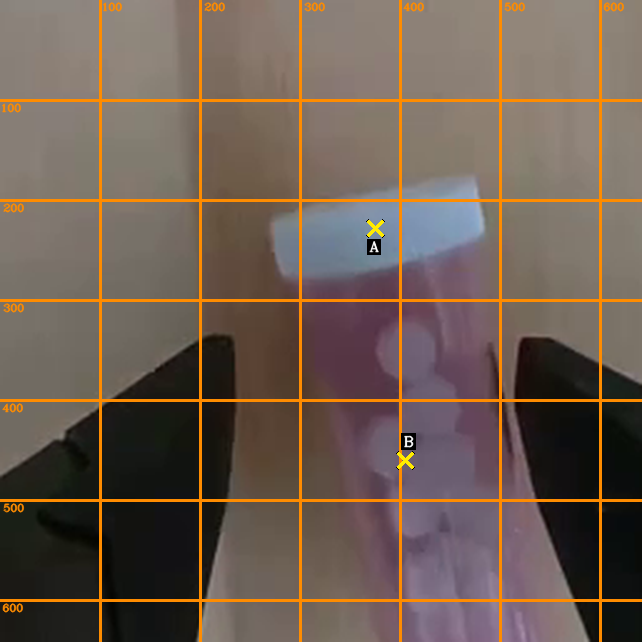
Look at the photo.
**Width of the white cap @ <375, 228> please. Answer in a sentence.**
I'd estimate 0.011 metres.

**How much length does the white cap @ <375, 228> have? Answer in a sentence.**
It's 0.028 metres long.

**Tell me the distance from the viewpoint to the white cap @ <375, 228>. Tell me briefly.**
Approximately 0.106 metres.

